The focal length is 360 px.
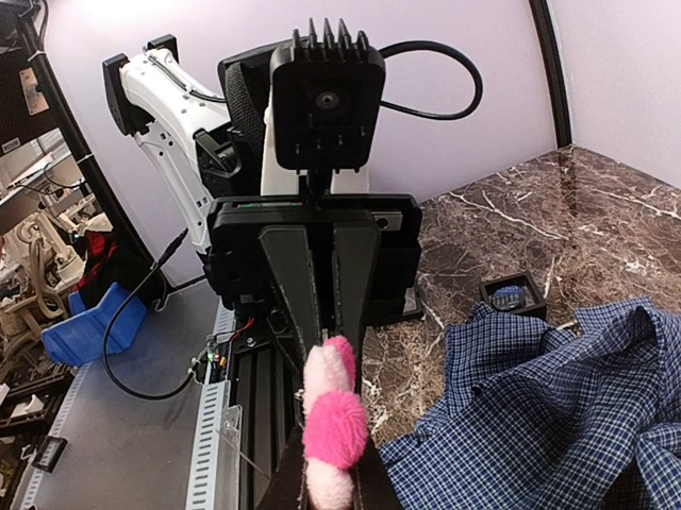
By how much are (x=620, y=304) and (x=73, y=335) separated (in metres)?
0.913

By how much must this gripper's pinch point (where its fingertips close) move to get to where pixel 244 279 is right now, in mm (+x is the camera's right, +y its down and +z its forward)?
(-41, -41, 72)

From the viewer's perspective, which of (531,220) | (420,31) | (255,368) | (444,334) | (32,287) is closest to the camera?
(444,334)

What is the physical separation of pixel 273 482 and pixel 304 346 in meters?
0.056

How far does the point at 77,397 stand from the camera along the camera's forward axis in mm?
551

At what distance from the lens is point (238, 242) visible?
15.4 cm

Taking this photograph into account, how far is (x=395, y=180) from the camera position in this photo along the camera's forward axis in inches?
28.95

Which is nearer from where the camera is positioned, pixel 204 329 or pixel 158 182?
pixel 204 329

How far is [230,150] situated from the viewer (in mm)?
269

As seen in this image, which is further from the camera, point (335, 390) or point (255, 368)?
point (255, 368)

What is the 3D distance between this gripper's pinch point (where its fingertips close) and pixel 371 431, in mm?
287

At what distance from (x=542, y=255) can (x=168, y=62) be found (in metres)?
0.541

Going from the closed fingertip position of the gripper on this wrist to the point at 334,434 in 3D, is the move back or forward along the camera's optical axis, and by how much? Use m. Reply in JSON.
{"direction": "back", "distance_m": 0.025}

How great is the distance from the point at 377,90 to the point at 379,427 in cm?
32.8

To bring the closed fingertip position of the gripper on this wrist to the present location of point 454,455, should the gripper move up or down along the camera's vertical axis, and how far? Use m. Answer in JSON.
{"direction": "down", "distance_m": 0.096}

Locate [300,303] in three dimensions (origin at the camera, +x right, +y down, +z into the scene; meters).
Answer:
(-0.011, 0.017, 0.126)

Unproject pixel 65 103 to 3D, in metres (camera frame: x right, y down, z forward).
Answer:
(-0.539, -0.309, 0.559)

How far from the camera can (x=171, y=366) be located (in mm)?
546

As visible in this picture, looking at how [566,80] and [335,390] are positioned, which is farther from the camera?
[566,80]

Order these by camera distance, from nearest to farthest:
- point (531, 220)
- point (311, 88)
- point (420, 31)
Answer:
1. point (311, 88)
2. point (531, 220)
3. point (420, 31)

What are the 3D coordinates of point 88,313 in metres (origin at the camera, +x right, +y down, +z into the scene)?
(-0.462, 0.111, 0.584)

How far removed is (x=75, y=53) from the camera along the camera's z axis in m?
0.521

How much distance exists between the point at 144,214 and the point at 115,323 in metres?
0.238

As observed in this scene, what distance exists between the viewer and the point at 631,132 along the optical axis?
20.13 inches

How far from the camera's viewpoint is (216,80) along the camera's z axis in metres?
0.595

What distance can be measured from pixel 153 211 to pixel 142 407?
0.407m

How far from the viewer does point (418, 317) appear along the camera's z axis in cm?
45.3
